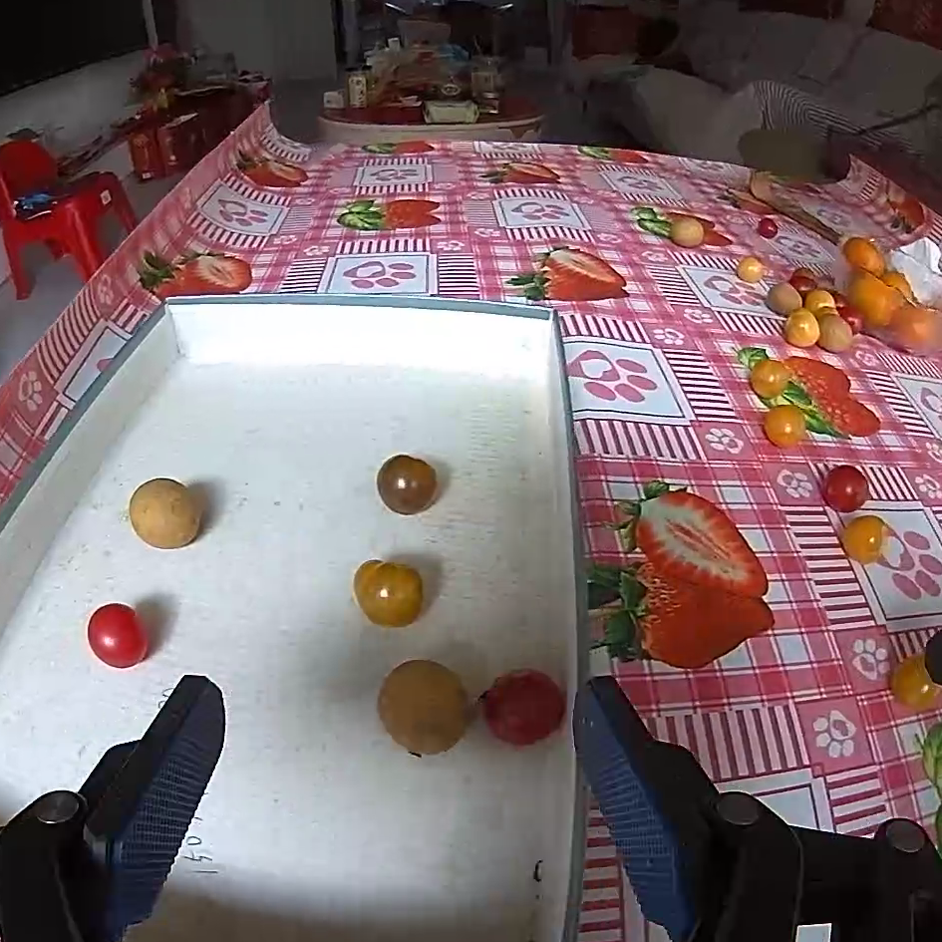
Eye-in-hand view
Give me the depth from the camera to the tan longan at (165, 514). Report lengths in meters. 0.212 m.
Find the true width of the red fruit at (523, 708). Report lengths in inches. 0.9 in.
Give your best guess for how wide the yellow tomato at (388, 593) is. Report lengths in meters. 0.023 m.
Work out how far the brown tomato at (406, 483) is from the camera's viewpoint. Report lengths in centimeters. 22.2 cm.
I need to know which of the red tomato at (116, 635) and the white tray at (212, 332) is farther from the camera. The white tray.
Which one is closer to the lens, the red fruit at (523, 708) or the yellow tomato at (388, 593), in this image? The red fruit.
